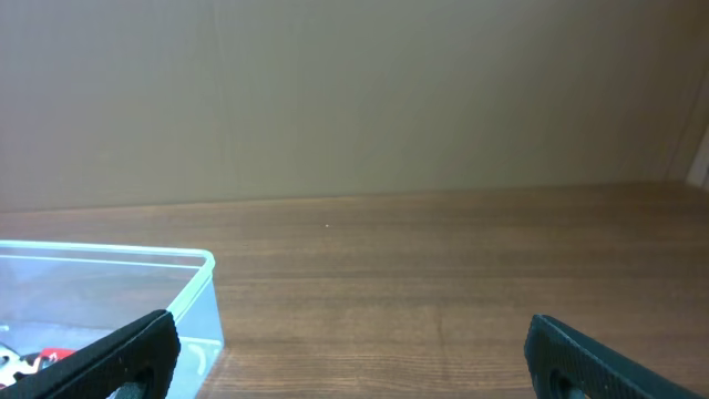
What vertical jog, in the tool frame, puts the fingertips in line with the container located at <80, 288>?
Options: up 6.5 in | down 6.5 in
down 6.5 in
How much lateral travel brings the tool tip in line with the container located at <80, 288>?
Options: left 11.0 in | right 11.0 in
left 11.0 in
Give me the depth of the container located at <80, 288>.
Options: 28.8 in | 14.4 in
14.4 in
